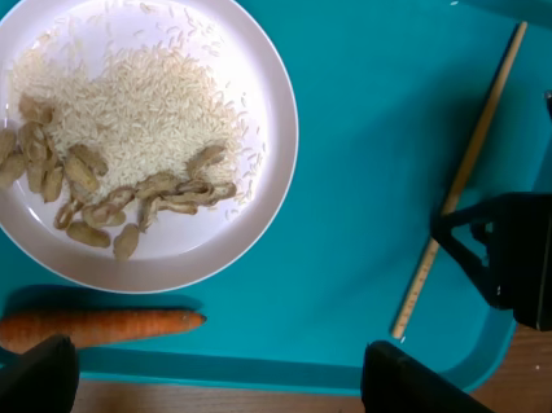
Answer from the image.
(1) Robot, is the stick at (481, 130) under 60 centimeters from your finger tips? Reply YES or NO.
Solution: YES.
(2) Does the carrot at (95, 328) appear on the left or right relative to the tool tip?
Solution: left
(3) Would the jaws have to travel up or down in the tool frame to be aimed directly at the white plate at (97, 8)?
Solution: Up.
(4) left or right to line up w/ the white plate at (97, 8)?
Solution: left
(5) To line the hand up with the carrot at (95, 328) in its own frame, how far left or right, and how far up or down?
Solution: 7.9 centimeters to the left, 11.3 centimeters down.
